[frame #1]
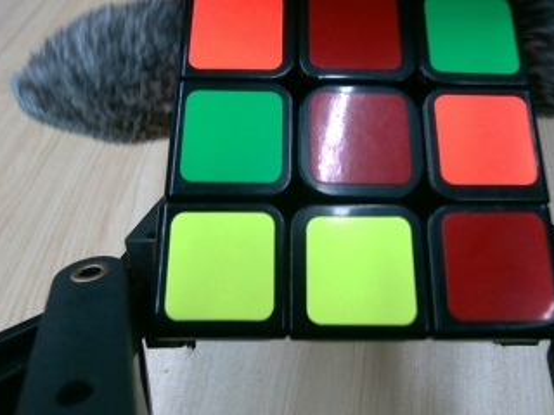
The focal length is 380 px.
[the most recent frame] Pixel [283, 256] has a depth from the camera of 6.9 cm.
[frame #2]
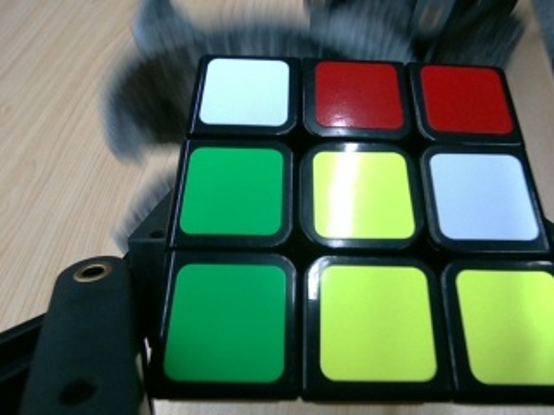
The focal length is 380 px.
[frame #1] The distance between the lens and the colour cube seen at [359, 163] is 7.3 cm.
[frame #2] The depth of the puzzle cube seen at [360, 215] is 6.9 cm.
